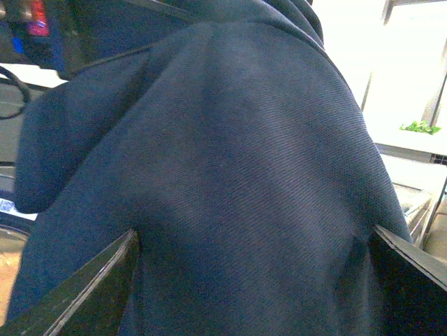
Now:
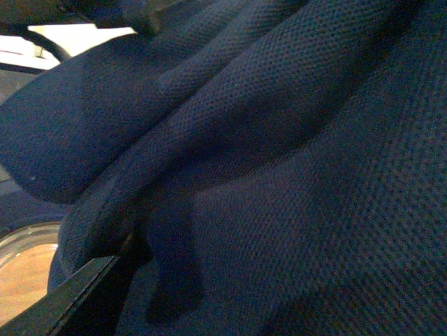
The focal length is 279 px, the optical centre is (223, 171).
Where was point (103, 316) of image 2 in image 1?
on the gripper
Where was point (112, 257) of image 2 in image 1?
on the gripper
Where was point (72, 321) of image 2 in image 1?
on the gripper
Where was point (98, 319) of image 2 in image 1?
on the gripper
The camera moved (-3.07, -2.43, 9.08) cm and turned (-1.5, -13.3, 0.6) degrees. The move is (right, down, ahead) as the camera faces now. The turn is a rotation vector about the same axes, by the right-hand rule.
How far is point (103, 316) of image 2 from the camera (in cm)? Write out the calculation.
In image 1: it moves with the camera, so can't triangulate
Estimated depth ≈ 6.8 cm
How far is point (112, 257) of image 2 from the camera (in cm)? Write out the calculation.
In image 1: it moves with the camera, so can't triangulate
Estimated depth ≈ 8.1 cm
